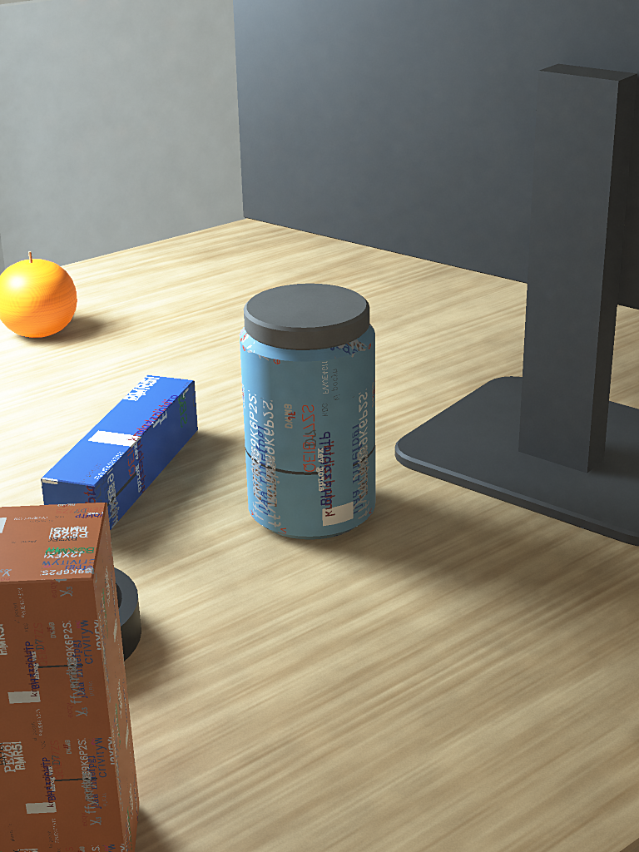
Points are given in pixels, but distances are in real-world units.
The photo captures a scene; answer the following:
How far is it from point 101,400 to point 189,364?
94 millimetres

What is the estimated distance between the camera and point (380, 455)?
3.182 feet

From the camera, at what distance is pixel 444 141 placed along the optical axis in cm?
92.3

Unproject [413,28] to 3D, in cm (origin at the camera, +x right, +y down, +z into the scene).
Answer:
(6.4, -27.2, 90.6)

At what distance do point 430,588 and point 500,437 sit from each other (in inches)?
7.60

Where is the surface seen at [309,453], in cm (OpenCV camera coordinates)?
(-0.7, 1.8, 83.2)

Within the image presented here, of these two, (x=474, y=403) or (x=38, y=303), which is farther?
(x=38, y=303)

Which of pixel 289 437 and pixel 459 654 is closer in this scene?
pixel 459 654

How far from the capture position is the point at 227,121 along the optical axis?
283.9cm

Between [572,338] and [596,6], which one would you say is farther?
[572,338]

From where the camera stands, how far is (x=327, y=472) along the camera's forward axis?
840 millimetres

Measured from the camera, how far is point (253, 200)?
105.8cm

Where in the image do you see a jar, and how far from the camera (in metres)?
(309, 409), 0.818 metres

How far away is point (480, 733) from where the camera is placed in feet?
2.270

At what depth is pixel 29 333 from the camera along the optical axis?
116.1 cm

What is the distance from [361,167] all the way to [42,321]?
0.339 m

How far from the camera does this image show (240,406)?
104.9 centimetres

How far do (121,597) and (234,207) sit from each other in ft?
7.319
